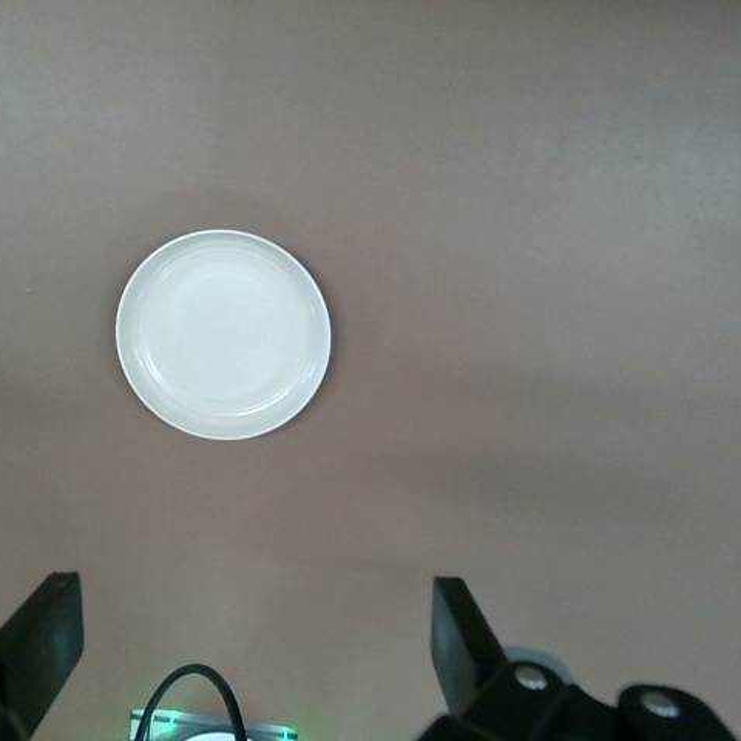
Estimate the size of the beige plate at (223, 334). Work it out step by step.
Actual span ≈ 20.0 cm
Edges: (116, 335), (331, 335)
Span in the image = 331 - 116 = 215 px
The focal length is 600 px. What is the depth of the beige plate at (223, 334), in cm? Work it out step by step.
Distance = focal length · actual span / span in the image = 600 · 20.0 / 215 = 55.8 cm
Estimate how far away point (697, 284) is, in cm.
56.3
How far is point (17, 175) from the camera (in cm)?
54.1
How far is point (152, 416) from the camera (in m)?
0.60
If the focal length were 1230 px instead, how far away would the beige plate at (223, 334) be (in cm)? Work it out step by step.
Distance = focal length · actual span / span in the image = 1230 · 20.0 / 215 = 114.4 cm
